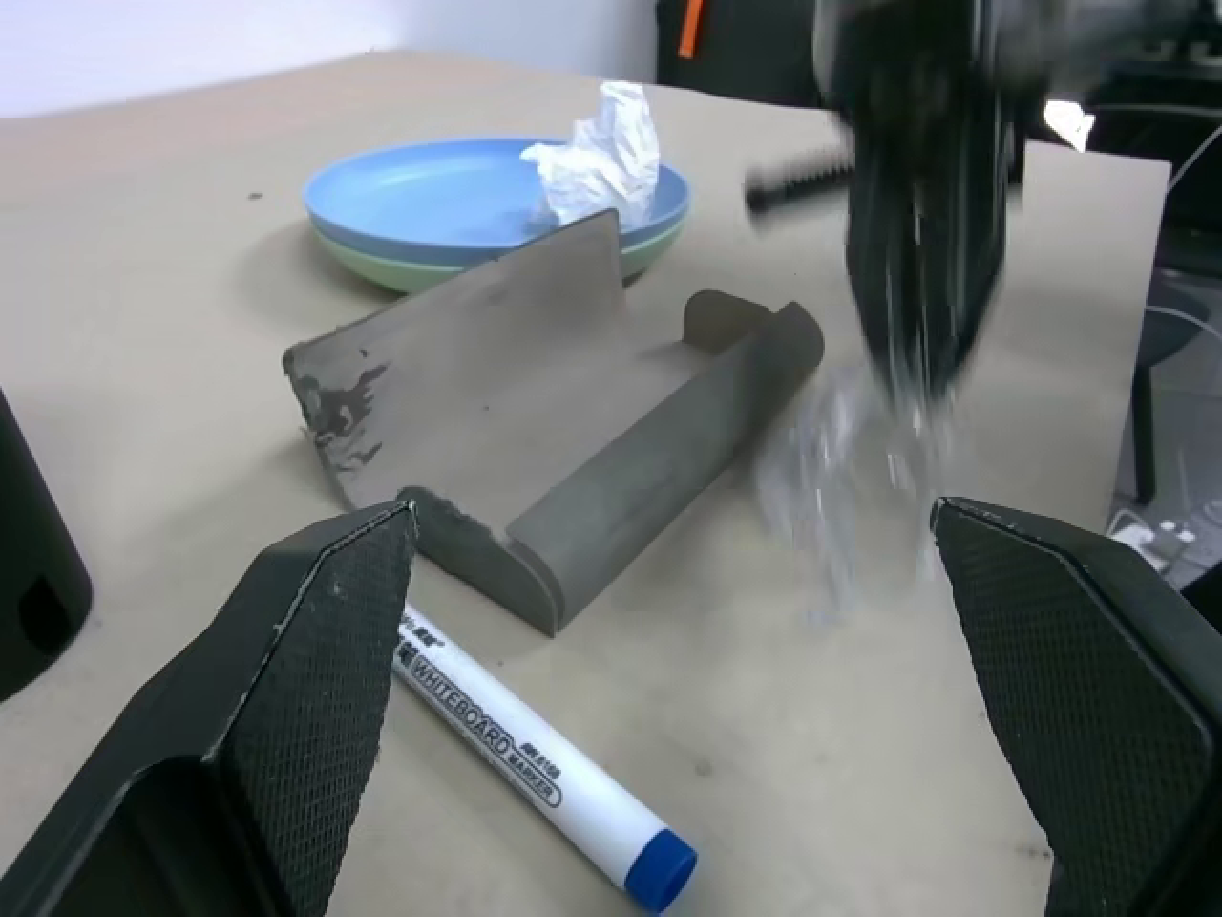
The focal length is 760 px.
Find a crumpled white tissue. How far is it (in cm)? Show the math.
Position in the image: (600, 157)
Endpoints: (546, 196), (655, 136)
Size in pixels = √((655 - 546)² + (196 - 136)²) = 124 px
True size ≈ 5.8 cm
Depth = focal length × true size / size in pixels = 760 × 5.8 / 124 = 35.5 cm
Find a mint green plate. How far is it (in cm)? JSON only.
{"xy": [390, 264], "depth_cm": 30.7}
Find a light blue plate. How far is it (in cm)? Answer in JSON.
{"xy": [438, 195], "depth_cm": 40.1}
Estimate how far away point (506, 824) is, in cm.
14.5
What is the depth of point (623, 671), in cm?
17.3
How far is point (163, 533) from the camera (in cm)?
20.9
